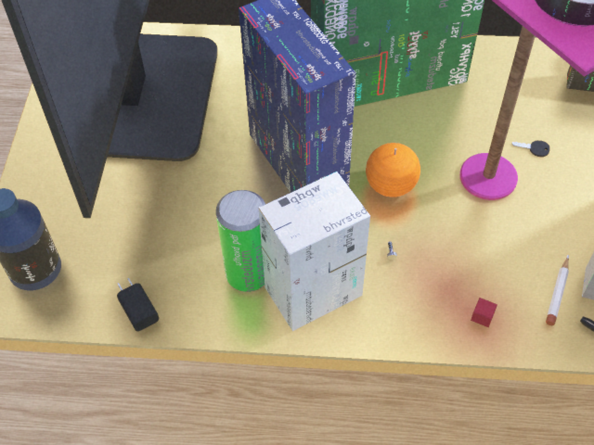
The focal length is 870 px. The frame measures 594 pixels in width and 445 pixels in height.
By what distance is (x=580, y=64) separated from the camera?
0.778 meters

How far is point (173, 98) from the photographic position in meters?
1.167

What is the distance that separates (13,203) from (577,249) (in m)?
0.643

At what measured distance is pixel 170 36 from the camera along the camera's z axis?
4.046 feet

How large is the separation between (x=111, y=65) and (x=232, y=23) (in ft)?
1.674

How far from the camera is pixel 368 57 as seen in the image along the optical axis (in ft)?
3.597

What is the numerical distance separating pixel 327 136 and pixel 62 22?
12.08 inches

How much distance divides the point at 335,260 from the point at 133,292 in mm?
242

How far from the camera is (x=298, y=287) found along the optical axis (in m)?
0.908

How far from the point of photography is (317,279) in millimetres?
916

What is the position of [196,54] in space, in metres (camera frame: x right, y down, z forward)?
(-0.140, -0.234, 1.213)

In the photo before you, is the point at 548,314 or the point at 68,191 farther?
the point at 68,191

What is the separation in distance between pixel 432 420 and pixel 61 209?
812 mm

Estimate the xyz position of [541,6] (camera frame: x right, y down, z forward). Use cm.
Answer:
(22.6, -20.0, 81.0)

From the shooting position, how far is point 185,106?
115.9cm

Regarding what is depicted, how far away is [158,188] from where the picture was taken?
1095 millimetres

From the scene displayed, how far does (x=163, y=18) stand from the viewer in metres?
1.466

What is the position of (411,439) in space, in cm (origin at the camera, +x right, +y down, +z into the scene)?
(20.2, 38.5, 154.6)

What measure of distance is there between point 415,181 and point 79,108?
40.5 centimetres
